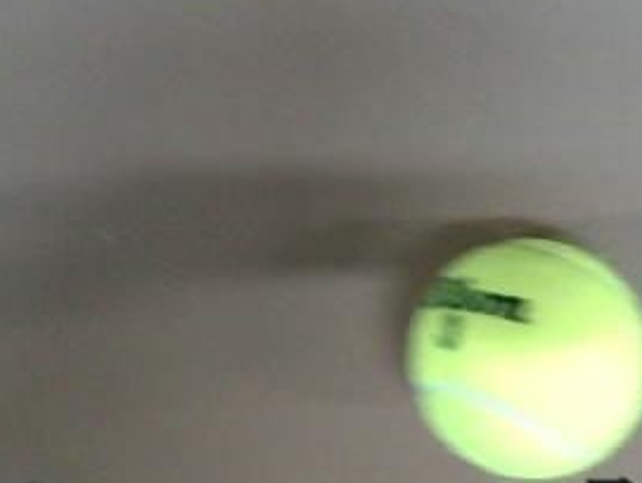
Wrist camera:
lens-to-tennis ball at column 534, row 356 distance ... 24.5 cm.
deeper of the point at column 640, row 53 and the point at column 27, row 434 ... The point at column 27, row 434.
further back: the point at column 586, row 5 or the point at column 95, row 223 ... The point at column 95, row 223.
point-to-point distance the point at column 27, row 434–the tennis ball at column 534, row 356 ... 18.4 cm.
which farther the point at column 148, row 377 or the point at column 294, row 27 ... The point at column 148, row 377.
